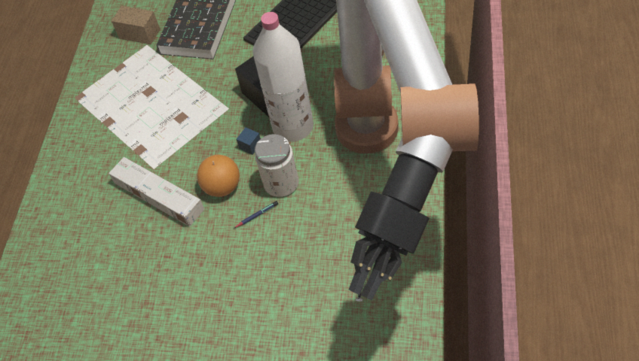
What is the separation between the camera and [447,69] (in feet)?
8.009

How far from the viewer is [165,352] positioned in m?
1.345

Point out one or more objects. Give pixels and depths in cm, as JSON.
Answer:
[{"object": "bottle", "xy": [282, 80], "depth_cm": 141.5}, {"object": "cube", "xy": [248, 141], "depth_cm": 154.5}]

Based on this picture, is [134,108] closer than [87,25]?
Yes

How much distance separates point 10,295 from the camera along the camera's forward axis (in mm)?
1442

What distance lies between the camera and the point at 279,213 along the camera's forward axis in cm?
148.0

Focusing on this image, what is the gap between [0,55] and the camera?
8.840ft

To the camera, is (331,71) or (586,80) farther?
(586,80)

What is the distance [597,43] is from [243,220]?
1.511 m

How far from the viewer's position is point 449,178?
7.253 ft

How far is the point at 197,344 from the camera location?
1.347 meters

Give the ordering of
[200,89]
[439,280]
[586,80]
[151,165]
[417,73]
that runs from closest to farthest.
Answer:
[417,73] → [439,280] → [151,165] → [200,89] → [586,80]

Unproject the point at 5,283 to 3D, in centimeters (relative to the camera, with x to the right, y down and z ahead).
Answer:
(-60.4, 19.9, 145.7)

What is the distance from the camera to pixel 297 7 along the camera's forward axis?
5.804 feet

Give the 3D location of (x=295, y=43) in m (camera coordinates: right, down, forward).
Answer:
(-0.044, -0.253, 1.394)

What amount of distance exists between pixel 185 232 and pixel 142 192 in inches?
4.71

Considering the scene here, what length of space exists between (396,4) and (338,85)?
0.320 m

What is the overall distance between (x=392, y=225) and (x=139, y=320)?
0.570 m
